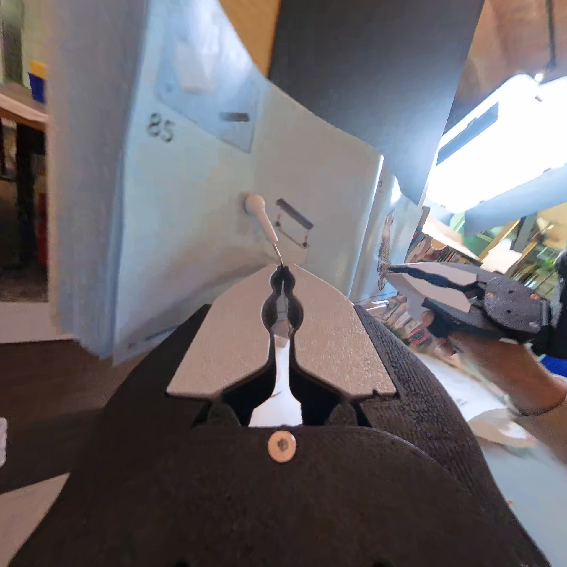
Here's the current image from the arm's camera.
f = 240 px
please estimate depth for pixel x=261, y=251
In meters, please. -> 0.134
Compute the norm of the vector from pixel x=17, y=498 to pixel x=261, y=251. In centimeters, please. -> 22.9
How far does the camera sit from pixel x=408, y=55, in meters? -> 0.195
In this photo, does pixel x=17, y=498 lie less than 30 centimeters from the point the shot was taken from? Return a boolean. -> true
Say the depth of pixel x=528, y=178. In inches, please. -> 19.8
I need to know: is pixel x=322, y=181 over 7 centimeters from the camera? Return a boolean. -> true
